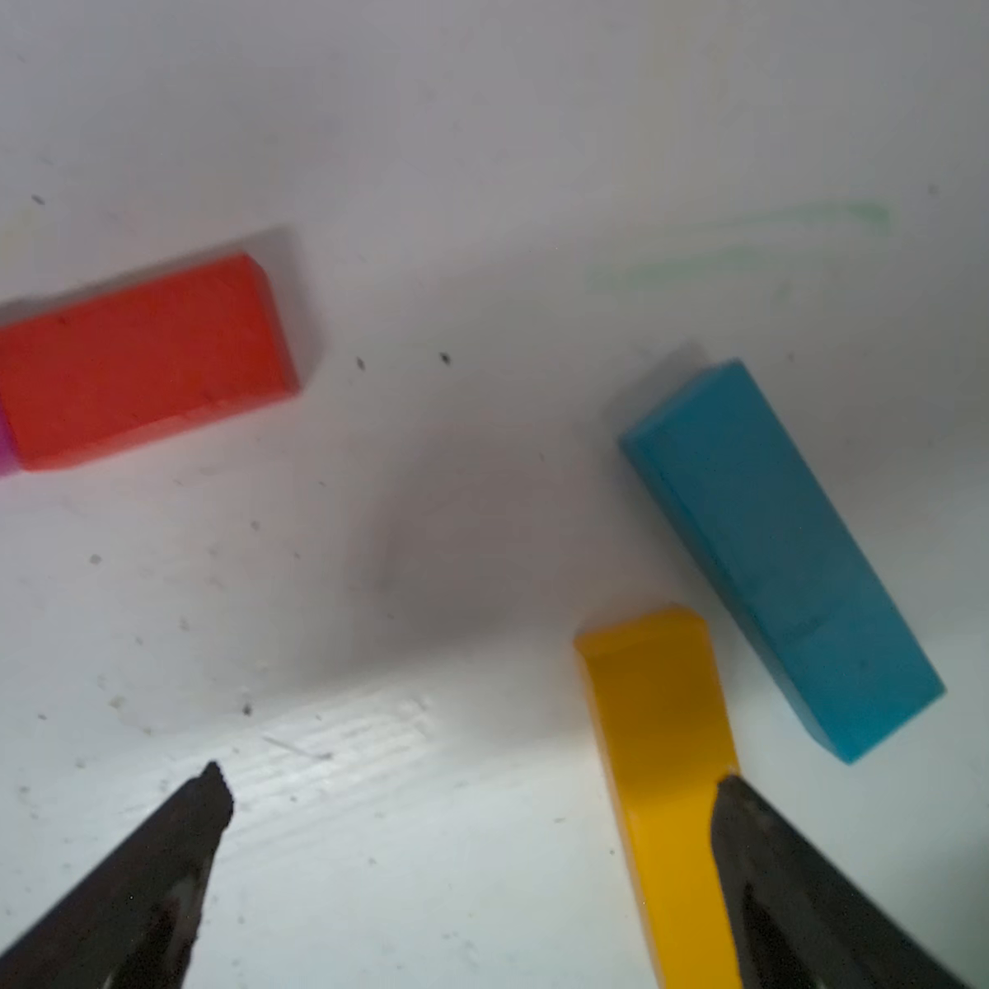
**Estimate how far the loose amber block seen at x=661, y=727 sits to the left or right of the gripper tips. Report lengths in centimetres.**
Estimate: 4.8 centimetres to the right.

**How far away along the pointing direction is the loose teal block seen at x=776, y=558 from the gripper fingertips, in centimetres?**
Around 4.4 centimetres to go.

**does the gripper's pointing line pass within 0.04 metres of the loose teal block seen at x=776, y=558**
no

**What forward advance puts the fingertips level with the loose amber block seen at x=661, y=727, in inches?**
About 1.2 inches along the axis.

